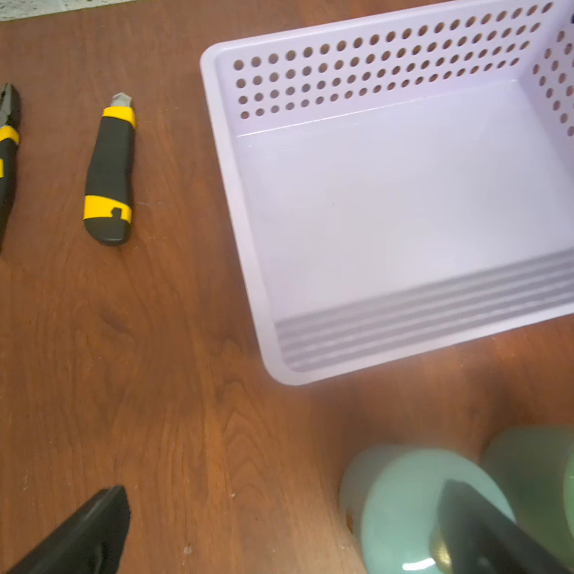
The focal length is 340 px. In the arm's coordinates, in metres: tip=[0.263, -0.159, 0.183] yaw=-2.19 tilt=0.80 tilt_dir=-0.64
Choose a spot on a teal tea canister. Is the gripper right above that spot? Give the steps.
Teal tea canister: pixel (392, 483)
Going straight down, the gripper lands at: (283, 450)
Error right in the image: about 0.056 m
Error up in the image: about -0.011 m
Image right, in the arm's axes = (cos(yaw), sin(yaw)) = (cos(-2.19), sin(-2.19)) = (-0.580, -0.814)
Image up, in the arm's axes = (-sin(yaw), cos(yaw)) = (0.814, -0.580)
Move = error right * image right + error up * image up = 0.056 * (-0.580, -0.814) + (-0.011) * (0.814, -0.580) = (-0.041, -0.039) m
New position = tip + move = (0.263, -0.159) + (-0.041, -0.039) = (0.222, -0.198) m
Distance to move = sqrt((-0.041)^2 + (-0.039)^2) = 0.057 m
Lined up (within 0.02 m)? 0.057 >= 0.02, so no
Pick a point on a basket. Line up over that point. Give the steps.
Basket: pixel (476, 178)
Going straight down, the gripper lands at: (283, 450)
Error right in the image: about 0.187 m
Error up in the image: about 0.225 m
Image right, in the arm's axes = (cos(yaw), sin(yaw)) = (cos(-2.19), sin(-2.19)) = (-0.580, -0.814)
Image up, in the arm's axes = (-sin(yaw), cos(yaw)) = (0.814, -0.580)
Move = error right * image right + error up * image up = 0.187 * (-0.580, -0.814) + 0.225 * (0.814, -0.580) = (0.075, -0.283) m
New position = tip + move = (0.263, -0.159) + (0.075, -0.283) = (0.338, -0.442) m
Distance to move = sqrt(0.075^2 + (-0.283)^2) = 0.293 m
Already lined up (within 0.02 m)? 0.293 >= 0.02, so no
